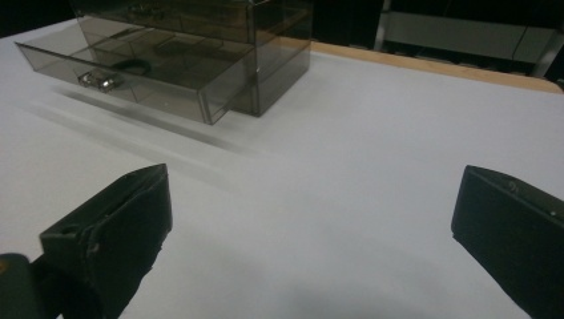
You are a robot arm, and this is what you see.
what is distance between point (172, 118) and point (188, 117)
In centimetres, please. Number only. 7.1
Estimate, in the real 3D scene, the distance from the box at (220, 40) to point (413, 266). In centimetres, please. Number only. 23.9
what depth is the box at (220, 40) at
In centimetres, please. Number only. 26.6
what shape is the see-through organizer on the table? boxy and rectangular
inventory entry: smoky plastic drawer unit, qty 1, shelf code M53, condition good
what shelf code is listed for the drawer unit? the shelf code listed is M53.
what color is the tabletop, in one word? white
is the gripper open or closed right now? the gripper is open.
